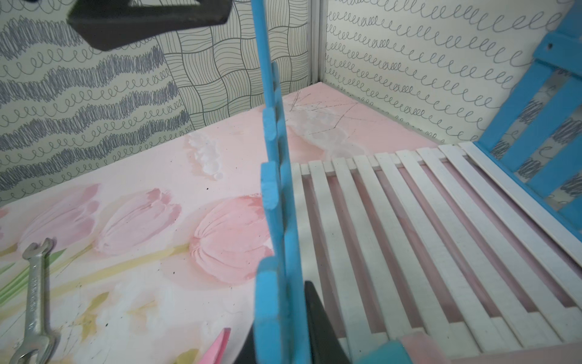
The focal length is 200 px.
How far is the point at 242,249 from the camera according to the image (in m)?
0.23

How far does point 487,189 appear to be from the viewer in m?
0.25

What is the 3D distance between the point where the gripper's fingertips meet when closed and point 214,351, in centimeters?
12.8

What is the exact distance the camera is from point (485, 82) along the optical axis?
274mm

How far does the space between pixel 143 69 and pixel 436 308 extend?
1.649 ft

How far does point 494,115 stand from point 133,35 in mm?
406

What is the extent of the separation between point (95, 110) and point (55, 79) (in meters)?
0.06

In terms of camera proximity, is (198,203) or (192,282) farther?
(198,203)

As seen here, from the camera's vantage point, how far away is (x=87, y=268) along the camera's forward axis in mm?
232

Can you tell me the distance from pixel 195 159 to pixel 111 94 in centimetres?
17.9

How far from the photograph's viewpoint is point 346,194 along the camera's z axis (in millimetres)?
250

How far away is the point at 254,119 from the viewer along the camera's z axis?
0.41 m

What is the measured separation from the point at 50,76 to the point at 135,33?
0.33m

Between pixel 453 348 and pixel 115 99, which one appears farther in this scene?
pixel 115 99

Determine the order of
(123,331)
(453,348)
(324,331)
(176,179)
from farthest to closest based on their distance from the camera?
1. (176,179)
2. (123,331)
3. (453,348)
4. (324,331)

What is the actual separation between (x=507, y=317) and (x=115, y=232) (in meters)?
0.41

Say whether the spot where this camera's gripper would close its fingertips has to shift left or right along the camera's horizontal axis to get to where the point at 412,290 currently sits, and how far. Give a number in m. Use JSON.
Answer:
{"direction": "right", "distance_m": 0.112}

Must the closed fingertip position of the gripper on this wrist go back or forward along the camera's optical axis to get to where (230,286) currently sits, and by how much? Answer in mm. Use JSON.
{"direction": "forward", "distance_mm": 113}

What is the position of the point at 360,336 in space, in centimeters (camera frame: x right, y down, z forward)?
(5.9, 12.0, 16.5)

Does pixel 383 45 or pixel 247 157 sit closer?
pixel 247 157

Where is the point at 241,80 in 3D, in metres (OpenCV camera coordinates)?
(-0.104, -0.202, 0.456)

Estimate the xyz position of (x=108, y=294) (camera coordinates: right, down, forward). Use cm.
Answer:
(-18.7, 11.3, 21.2)

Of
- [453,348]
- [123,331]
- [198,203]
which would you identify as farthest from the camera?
[198,203]

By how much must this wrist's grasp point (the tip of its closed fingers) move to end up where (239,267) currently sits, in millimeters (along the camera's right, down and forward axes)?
(-54, 40, 125)

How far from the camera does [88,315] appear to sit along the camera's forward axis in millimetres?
200

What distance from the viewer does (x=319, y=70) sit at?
1.736 ft

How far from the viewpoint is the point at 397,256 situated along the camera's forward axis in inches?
8.07
